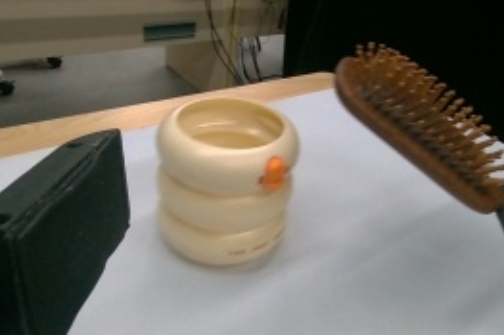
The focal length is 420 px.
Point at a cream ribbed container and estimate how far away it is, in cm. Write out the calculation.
Pixel: (227, 136)
Opposite edges: (228, 98), (228, 263)
Size in the image = 263 - 98 = 165 px
Physical size ≈ 12.4 cm
Depth = focal length · physical size / size in the image = 420 · 12.4 / 165 = 31.6 cm
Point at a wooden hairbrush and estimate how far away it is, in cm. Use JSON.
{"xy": [393, 96], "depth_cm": 25.6}
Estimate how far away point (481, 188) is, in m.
0.250
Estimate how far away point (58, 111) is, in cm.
167.2
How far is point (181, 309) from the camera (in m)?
0.271
